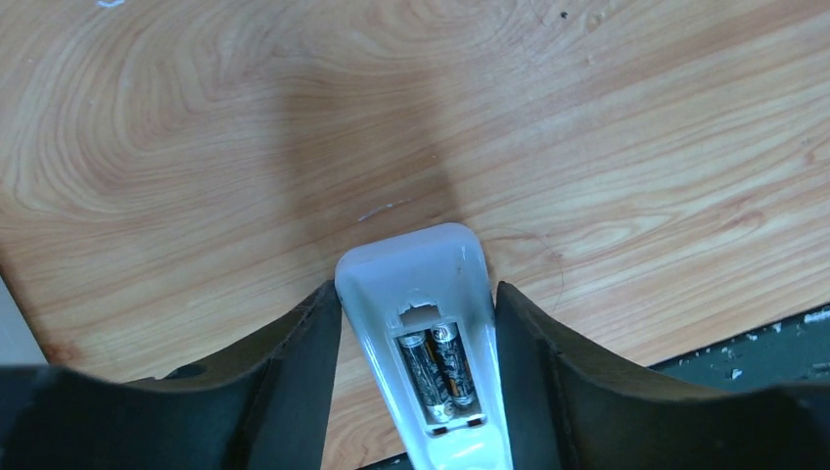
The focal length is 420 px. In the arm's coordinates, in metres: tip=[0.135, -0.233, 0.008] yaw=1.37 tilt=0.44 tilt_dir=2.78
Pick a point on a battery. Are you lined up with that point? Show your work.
Battery: pixel (444, 332)
Spot straight below the gripper: (418, 288)
Gap right in the image ≈ 0.007 m
Gap up in the image ≈ -0.006 m
Image right, in the arm's axes = (cos(yaw), sin(yaw)) = (cos(1.37), sin(1.37)) = (0.199, 0.980)
Image up, in the arm's axes = (-sin(yaw), cos(yaw)) = (-0.980, 0.199)
Move = gap right × image right + gap up × image up = 0.007 × (0.199, 0.980) + (-0.006) × (-0.980, 0.199) = (0.007, 0.006) m
Target = tip + move = (0.135, -0.233) + (0.007, 0.006) = (0.142, -0.227) m
Length of the move = √(0.007² + 0.006²) = 0.009 m
Lined up (within 0.02 m)? 0.009 < 0.02, so yes
